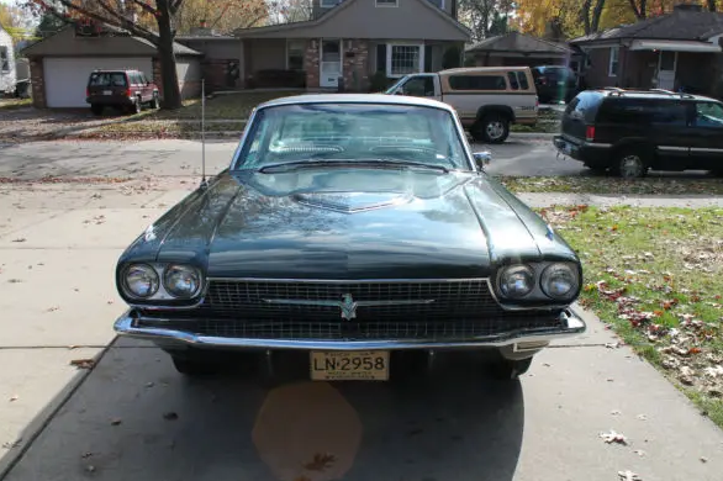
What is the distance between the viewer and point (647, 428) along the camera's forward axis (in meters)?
3.71

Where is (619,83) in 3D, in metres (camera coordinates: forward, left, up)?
(33.05, -12.18, 7.41)

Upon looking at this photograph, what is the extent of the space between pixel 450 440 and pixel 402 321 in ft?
2.52

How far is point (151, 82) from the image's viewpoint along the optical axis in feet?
98.5

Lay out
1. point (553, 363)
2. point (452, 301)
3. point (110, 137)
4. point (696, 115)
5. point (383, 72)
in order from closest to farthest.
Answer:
point (452, 301), point (553, 363), point (696, 115), point (110, 137), point (383, 72)

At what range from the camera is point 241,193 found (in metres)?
4.15

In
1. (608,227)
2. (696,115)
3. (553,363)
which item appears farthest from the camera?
(696,115)

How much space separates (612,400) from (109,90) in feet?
83.2

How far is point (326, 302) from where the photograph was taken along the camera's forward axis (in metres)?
3.17

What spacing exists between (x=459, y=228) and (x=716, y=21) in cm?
3502

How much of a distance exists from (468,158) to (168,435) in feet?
8.80

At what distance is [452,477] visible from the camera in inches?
127

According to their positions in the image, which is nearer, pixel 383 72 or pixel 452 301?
pixel 452 301

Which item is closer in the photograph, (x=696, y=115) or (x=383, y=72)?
(x=696, y=115)

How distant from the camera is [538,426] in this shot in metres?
3.72

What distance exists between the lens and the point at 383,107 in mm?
5151

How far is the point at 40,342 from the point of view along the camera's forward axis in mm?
4750

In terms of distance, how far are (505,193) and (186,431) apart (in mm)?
2340

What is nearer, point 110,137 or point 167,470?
point 167,470

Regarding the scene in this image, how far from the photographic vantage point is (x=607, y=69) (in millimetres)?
34924

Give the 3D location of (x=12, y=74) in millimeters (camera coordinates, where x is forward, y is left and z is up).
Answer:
(41180, 20296, 9665)

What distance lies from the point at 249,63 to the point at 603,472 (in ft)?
110

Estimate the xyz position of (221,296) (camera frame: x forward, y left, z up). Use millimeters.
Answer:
(3226, 640, -257)
